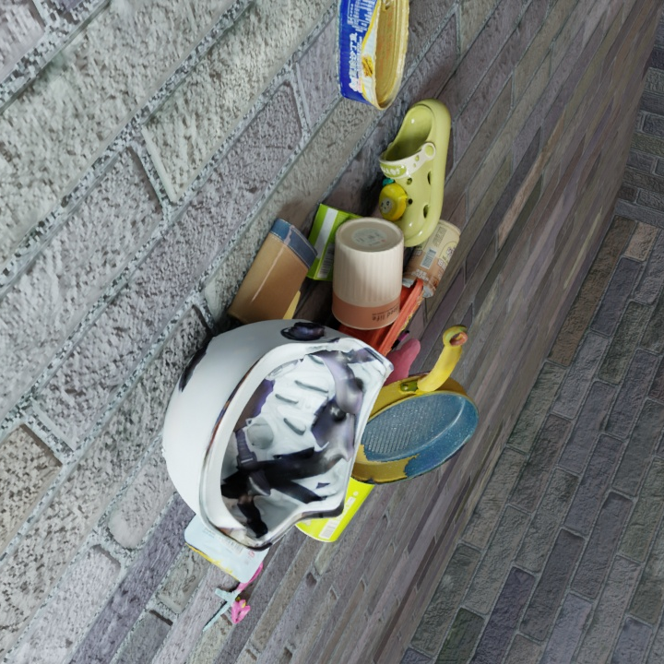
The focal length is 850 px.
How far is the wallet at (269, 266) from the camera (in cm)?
89.7
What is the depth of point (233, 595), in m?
1.155
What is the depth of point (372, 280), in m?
0.957
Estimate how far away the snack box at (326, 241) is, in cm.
103.5
